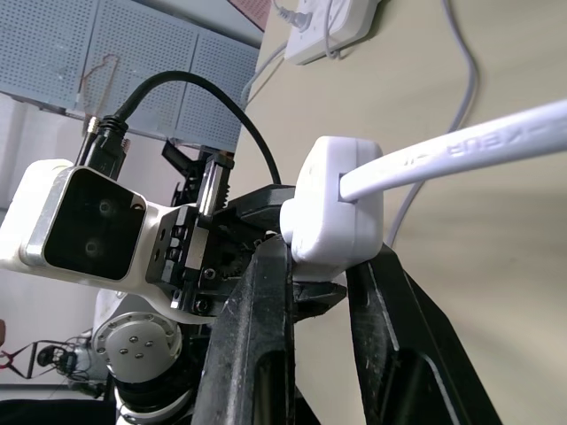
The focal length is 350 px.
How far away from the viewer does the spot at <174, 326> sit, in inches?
10.7 in
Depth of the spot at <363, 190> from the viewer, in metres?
0.067 m
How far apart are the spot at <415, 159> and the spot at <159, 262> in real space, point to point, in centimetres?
14.2 cm
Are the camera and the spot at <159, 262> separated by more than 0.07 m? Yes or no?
yes
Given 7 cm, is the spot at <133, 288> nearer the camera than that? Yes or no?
no
